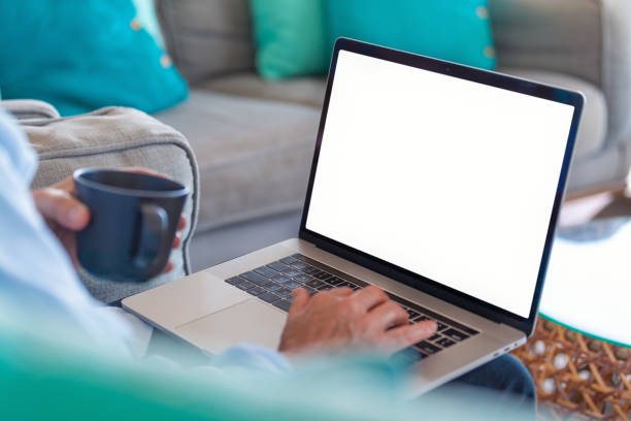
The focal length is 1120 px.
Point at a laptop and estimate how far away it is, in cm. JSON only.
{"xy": [407, 215], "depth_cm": 102.9}
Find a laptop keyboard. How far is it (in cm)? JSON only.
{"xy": [327, 279], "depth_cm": 104.8}
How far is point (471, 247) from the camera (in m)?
0.987
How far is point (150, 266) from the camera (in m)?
0.841
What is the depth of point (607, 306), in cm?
117.7
